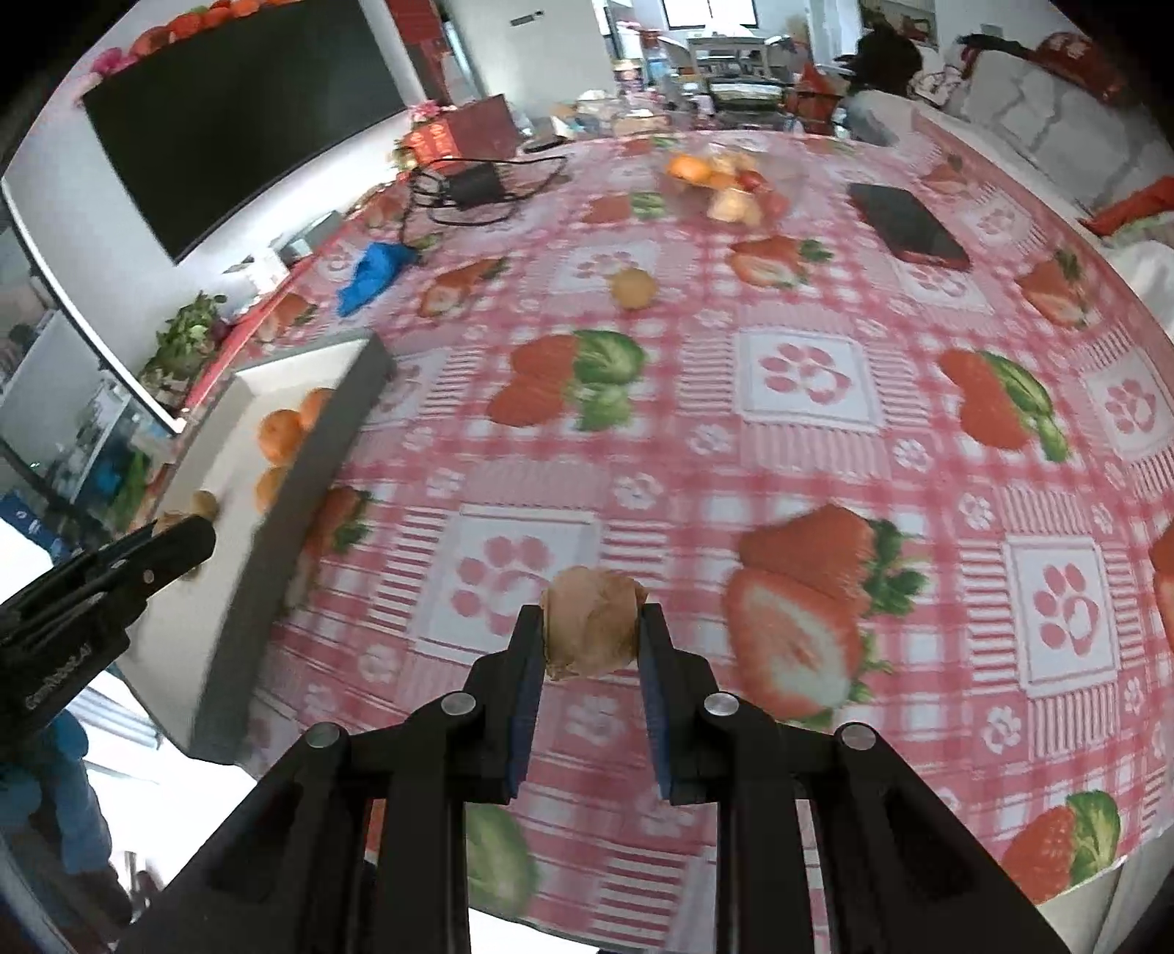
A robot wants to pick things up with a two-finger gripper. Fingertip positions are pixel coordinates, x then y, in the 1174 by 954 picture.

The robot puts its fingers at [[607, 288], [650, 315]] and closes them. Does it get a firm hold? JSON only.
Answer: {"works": true}

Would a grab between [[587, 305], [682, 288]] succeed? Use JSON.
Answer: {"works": true}

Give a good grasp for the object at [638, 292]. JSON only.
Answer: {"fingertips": [[592, 313], [677, 285]]}

